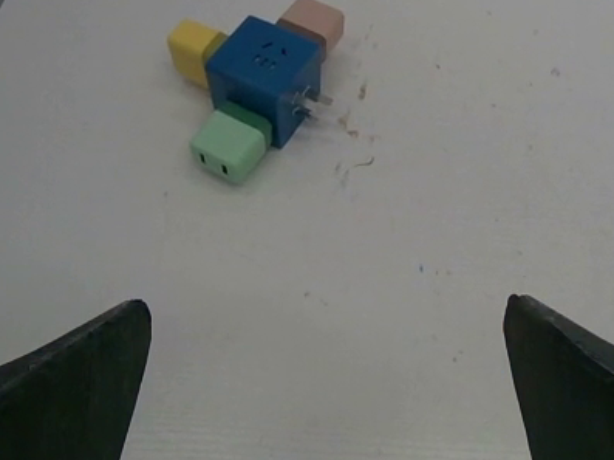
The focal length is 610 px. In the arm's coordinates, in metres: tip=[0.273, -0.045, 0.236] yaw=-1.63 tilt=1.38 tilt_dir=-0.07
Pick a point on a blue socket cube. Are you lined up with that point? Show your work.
Blue socket cube: at (263, 64)
Where the gripper would land if lowered vertically: (327, 453)
Error right in the picture ≈ -0.049 m
Error up in the picture ≈ 0.237 m
Picture right, in the arm's axes = (cos(yaw), sin(yaw)) = (cos(-1.63), sin(-1.63)) = (-0.059, -0.998)
Picture up, in the arm's axes = (-sin(yaw), cos(yaw)) = (0.998, -0.059)
Move = error right × picture right + error up × picture up = -0.049 × (-0.059, -0.998) + 0.237 × (0.998, -0.059) = (0.239, 0.035) m
Goal = tip + move = (0.273, -0.045) + (0.239, 0.035) = (0.512, -0.010) m
Distance to move = √(0.239² + 0.035²) = 0.242 m
Lined up (within 0.02 m)? 0.242 ≥ 0.02, so no
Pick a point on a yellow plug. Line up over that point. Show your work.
Yellow plug: at (194, 50)
Where the gripper would land if lowered vertically: (327, 453)
Error right in the picture ≈ -0.100 m
Error up in the picture ≈ 0.257 m
Picture right, in the arm's axes = (cos(yaw), sin(yaw)) = (cos(-1.63), sin(-1.63)) = (-0.059, -0.998)
Picture up, in the arm's axes = (-sin(yaw), cos(yaw)) = (0.998, -0.059)
Move = error right × picture right + error up × picture up = -0.100 × (-0.059, -0.998) + 0.257 × (0.998, -0.059) = (0.262, 0.085) m
Goal = tip + move = (0.273, -0.045) + (0.262, 0.085) = (0.535, 0.040) m
Distance to move = √(0.262² + 0.085²) = 0.275 m
Lined up to begin with (within 0.02 m)? 0.275 ≥ 0.02, so no
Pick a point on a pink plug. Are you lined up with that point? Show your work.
Pink plug: at (311, 22)
Where the gripper would land if lowered vertically: (327, 453)
Error right in the picture ≈ -0.019 m
Error up in the picture ≈ 0.287 m
Picture right, in the arm's axes = (cos(yaw), sin(yaw)) = (cos(-1.63), sin(-1.63)) = (-0.059, -0.998)
Picture up, in the arm's axes = (-sin(yaw), cos(yaw)) = (0.998, -0.059)
Move = error right × picture right + error up × picture up = -0.019 × (-0.059, -0.998) + 0.287 × (0.998, -0.059) = (0.288, 0.002) m
Goal = tip + move = (0.273, -0.045) + (0.288, 0.002) = (0.561, -0.043) m
Distance to move = √(0.288² + 0.002²) = 0.288 m
Lined up (within 0.02 m)? 0.288 ≥ 0.02, so no
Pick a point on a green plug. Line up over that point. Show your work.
Green plug: at (229, 144)
Where the gripper would land if lowered vertically: (327, 453)
Error right in the picture ≈ -0.070 m
Error up in the picture ≈ 0.187 m
Picture right, in the arm's axes = (cos(yaw), sin(yaw)) = (cos(-1.63), sin(-1.63)) = (-0.059, -0.998)
Picture up, in the arm's axes = (-sin(yaw), cos(yaw)) = (0.998, -0.059)
Move = error right × picture right + error up × picture up = -0.070 × (-0.059, -0.998) + 0.187 × (0.998, -0.059) = (0.191, 0.059) m
Goal = tip + move = (0.273, -0.045) + (0.191, 0.059) = (0.464, 0.014) m
Distance to move = √(0.191² + 0.059²) = 0.200 m
Lined up to begin with (within 0.02 m)? 0.200 ≥ 0.02, so no
